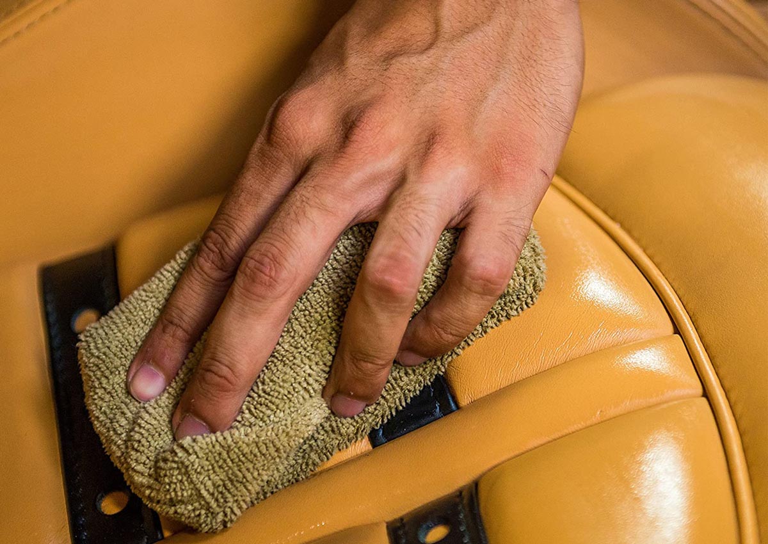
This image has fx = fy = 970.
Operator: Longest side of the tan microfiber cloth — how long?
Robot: 130 mm
